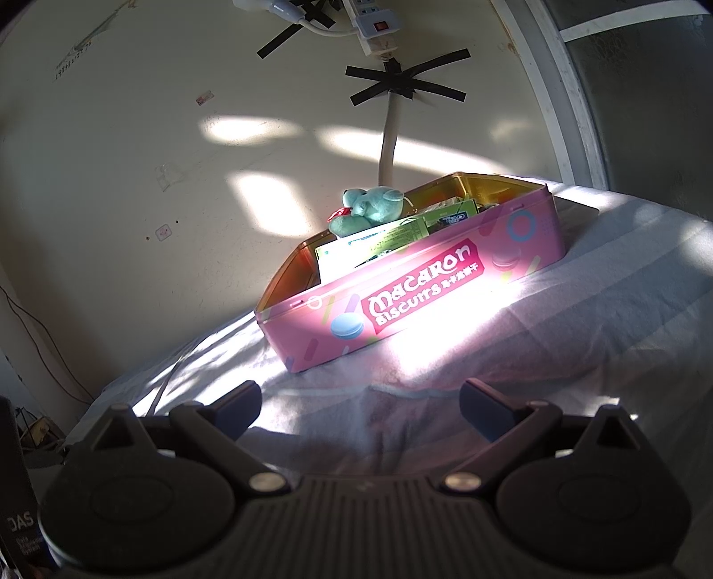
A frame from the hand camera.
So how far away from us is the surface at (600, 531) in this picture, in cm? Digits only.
3.5

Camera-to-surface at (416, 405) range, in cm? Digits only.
20.9

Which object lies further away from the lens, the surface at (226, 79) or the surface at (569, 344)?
surface at (226, 79)

